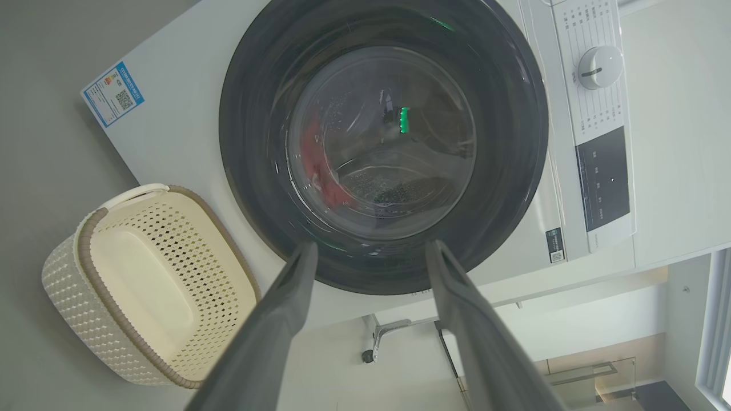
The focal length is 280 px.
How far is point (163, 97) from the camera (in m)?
0.424
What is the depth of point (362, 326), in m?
1.297
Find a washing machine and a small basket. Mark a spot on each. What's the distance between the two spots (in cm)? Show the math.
Washing machine: at (374, 126), depth ≈ 46.1 cm
Small basket: at (151, 286), depth ≈ 47.9 cm
Difference across the image ≈ 47.5 cm
Depth difference = 47.9 - 46.1 = 1.8 cm
Straight-line distance = √(difference across the image² + depth difference²) = √(47.5² + 1.8²) = 47.5 cm
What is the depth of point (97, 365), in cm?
36.9
